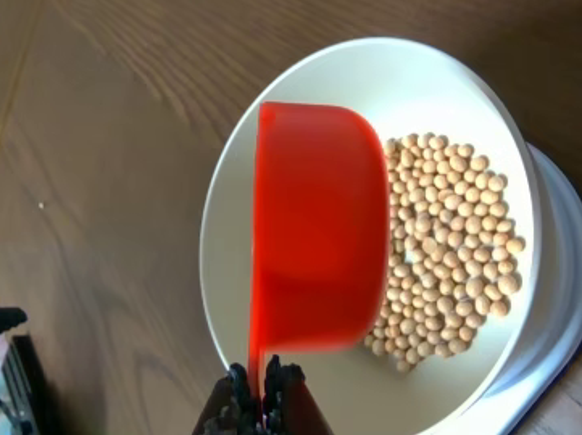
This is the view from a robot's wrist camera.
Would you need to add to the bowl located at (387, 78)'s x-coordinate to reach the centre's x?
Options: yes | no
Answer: no
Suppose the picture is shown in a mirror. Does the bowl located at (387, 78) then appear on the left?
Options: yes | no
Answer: yes
